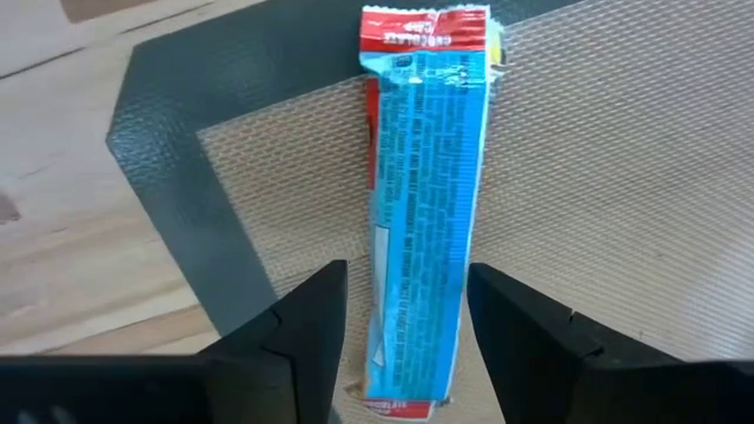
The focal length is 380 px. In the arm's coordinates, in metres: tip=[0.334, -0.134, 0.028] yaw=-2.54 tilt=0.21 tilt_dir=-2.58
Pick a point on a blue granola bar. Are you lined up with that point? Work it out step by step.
Blue granola bar: at (424, 200)
Where the gripper would land: (411, 275)
Error right in the picture ≈ 0.004 m
Error up in the picture ≈ 0.022 m
Picture right, in the arm's axes = (cos(yaw), sin(yaw)) = (cos(-2.54), sin(-2.54)) = (-0.824, -0.566)
Picture up, in the arm's axes = (-sin(yaw), cos(yaw)) = (0.566, -0.824)
Move = error right · picture right + error up · picture up = 0.004 · (-0.824, -0.566) + 0.022 · (0.566, -0.824) = (0.009, -0.020) m
Goal = tip + move = (0.334, -0.134) + (0.009, -0.020) = (0.343, -0.154) m
Distance to move = √(0.009² + (-0.020)²) = 0.022 m
Lined up (within 0.02 m)? 0.022 ≥ 0.02, so no
